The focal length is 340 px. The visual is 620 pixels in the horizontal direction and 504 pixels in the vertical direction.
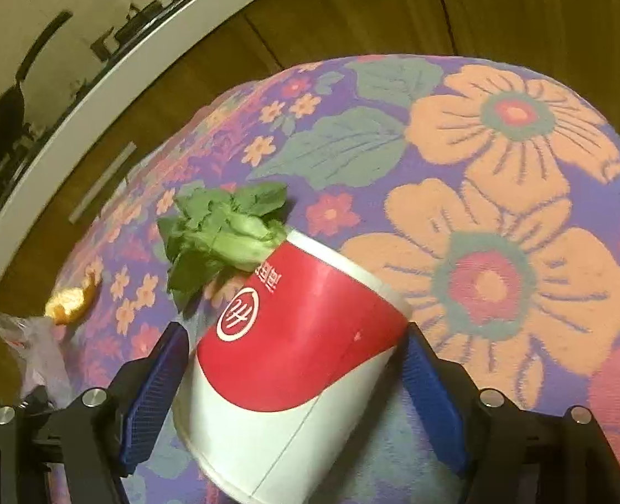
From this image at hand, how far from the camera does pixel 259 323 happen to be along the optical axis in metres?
0.098

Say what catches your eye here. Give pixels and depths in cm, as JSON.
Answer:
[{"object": "red-and-white paper cup", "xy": [291, 373], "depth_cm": 8.9}]

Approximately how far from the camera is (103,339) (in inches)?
9.11

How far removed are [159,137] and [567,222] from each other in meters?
0.453

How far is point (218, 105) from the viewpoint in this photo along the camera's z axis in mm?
331

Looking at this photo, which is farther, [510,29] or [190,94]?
[510,29]

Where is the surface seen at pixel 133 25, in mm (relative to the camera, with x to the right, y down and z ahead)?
(-344, -445, 494)

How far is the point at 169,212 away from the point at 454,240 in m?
0.224

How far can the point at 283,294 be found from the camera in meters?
0.098

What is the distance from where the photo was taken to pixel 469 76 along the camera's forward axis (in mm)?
168

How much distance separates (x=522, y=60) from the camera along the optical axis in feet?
1.778

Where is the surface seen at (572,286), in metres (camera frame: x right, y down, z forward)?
(0.095, 0.013, 0.096)

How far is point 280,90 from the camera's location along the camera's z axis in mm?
275

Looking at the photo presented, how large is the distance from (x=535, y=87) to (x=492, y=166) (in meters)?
0.069

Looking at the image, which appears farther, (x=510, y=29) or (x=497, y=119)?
(x=510, y=29)

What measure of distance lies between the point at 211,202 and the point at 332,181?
6.8cm

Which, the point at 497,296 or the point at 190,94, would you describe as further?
the point at 190,94

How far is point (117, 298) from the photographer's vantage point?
249mm
